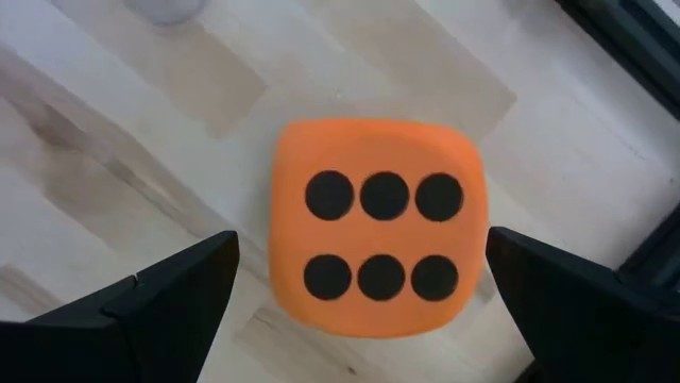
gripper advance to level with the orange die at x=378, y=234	1 centimeter
